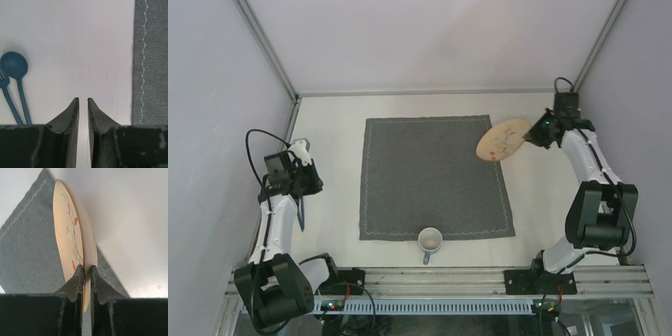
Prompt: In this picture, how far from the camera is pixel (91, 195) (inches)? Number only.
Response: 10.6

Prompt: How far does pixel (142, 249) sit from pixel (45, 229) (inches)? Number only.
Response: 9.6

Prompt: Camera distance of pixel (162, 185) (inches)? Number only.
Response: 8.1

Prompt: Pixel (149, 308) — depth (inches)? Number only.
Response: 1.3

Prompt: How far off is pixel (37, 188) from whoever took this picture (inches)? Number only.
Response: 13.0

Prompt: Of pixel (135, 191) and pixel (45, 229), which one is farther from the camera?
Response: pixel (45, 229)

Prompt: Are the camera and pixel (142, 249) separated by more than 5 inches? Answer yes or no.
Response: Yes.

